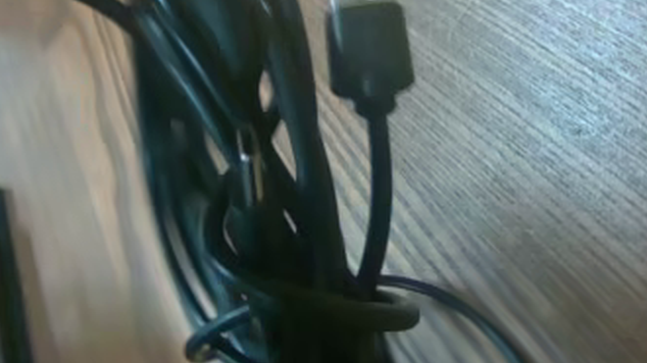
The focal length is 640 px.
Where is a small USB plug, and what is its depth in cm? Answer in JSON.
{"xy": [367, 30], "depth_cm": 11.1}
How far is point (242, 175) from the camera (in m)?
0.101
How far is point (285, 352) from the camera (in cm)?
7.8
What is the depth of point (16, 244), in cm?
41.6
